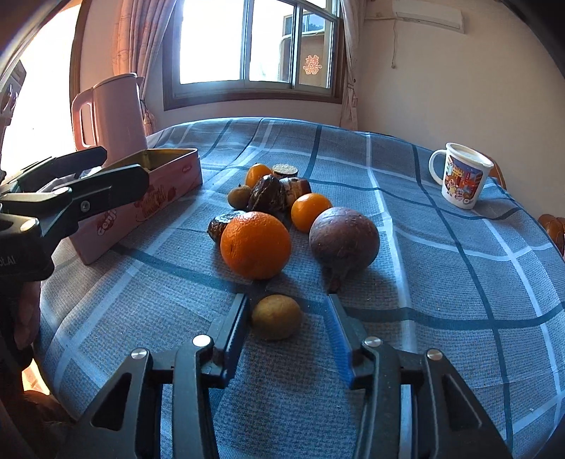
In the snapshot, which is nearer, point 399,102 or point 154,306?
point 154,306

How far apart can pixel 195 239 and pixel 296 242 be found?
8.9 cm

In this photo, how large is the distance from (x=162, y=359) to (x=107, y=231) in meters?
0.17

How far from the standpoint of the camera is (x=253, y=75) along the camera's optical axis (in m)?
1.25

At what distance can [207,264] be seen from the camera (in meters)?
0.16

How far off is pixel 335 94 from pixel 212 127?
2057 mm

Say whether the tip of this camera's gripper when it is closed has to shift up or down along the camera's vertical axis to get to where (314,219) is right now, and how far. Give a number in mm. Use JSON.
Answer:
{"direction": "up", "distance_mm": 56}

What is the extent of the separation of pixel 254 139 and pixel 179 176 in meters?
0.22

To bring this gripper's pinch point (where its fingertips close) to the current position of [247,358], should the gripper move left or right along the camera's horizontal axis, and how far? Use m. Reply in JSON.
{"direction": "left", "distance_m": 0.022}

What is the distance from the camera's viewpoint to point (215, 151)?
38.7 centimetres

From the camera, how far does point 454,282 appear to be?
0.15m

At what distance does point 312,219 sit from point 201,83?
1.37 meters

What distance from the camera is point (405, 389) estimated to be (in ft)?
0.28

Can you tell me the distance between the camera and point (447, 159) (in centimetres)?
27.1

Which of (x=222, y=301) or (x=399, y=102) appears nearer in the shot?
(x=222, y=301)

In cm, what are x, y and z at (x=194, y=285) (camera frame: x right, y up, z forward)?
(-6.4, -3.0, 14.2)

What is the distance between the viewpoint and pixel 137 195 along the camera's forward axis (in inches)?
3.37

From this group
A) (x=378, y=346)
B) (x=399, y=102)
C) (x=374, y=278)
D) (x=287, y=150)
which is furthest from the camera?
(x=399, y=102)

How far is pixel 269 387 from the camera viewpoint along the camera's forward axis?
3.66 inches

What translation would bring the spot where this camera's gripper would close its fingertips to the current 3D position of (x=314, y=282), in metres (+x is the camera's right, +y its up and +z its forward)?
(0.020, 0.008, 0.022)

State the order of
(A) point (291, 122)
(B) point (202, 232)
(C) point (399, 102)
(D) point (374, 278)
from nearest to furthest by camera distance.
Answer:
1. (D) point (374, 278)
2. (B) point (202, 232)
3. (A) point (291, 122)
4. (C) point (399, 102)

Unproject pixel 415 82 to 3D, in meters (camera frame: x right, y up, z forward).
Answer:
(1.355, 1.669, 1.472)

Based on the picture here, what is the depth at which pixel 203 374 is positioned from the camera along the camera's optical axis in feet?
0.20

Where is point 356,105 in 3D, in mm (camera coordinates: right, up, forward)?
(782, 1511, 1946)

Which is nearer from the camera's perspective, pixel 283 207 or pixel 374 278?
pixel 374 278

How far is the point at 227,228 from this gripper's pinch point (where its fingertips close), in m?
0.06

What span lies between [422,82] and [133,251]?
2594mm
